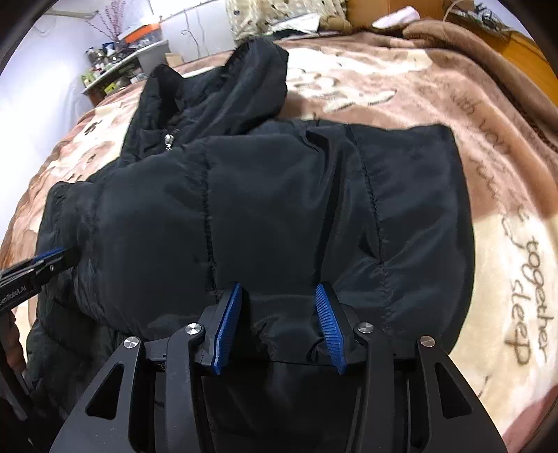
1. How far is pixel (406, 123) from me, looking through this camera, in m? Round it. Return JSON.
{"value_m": 0.23}
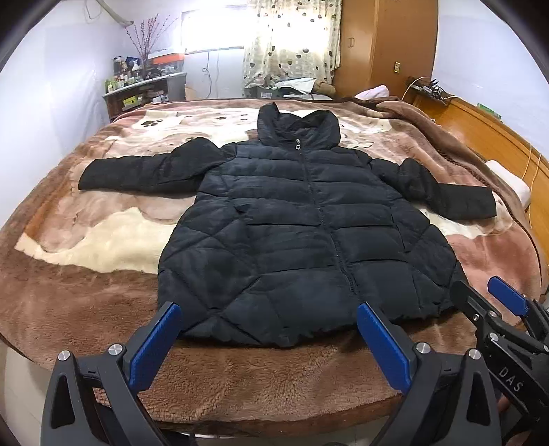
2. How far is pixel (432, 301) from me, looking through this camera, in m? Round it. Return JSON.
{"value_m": 0.23}
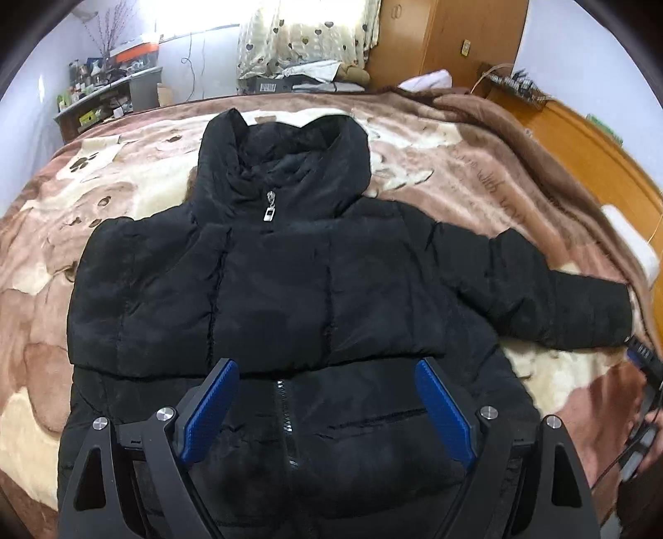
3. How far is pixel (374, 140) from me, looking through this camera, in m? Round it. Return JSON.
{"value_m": 0.57}
